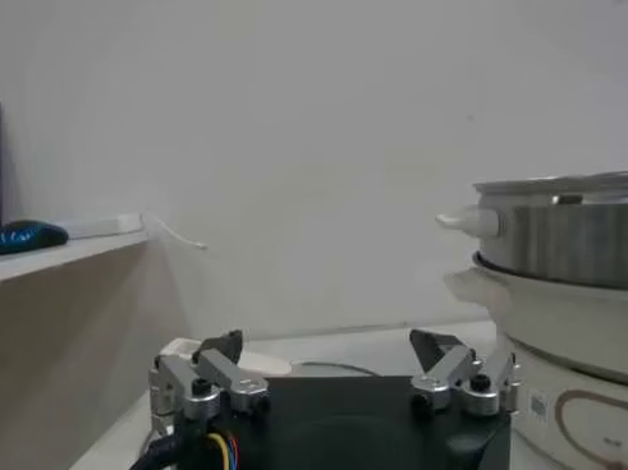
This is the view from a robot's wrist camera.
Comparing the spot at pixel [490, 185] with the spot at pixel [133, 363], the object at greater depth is the spot at pixel [133, 363].
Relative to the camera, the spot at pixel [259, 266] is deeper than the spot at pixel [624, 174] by 42.8 centimeters.
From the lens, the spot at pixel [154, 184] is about 67.2 centimeters away.
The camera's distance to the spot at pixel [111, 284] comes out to 69.5 centimeters.
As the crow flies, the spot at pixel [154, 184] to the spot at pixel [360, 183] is 32.9 centimeters.
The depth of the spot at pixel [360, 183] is 65.3 centimeters.
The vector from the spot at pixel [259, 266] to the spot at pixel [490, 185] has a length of 41.9 centimeters.
